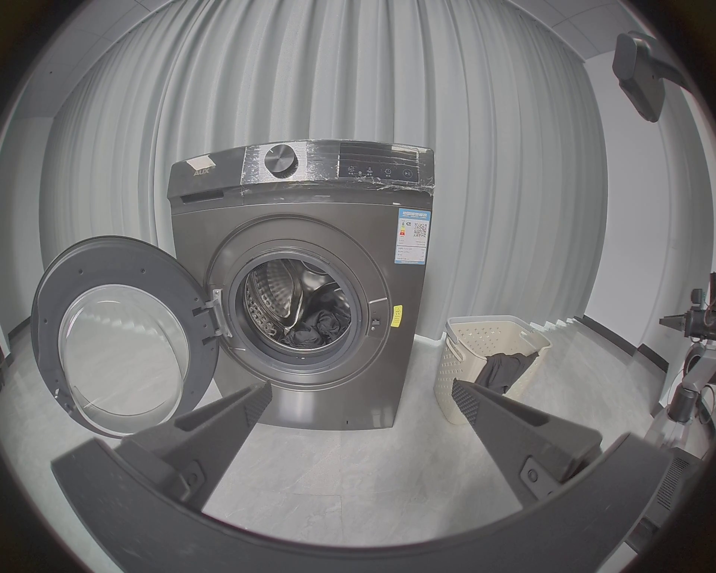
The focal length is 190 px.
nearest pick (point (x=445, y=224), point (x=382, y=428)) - point (x=382, y=428)
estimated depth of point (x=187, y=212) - 0.33 metres
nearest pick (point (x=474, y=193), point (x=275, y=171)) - point (x=275, y=171)
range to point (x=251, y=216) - 0.35 metres
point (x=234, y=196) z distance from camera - 0.33 metres
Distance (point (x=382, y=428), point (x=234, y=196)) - 0.81 metres
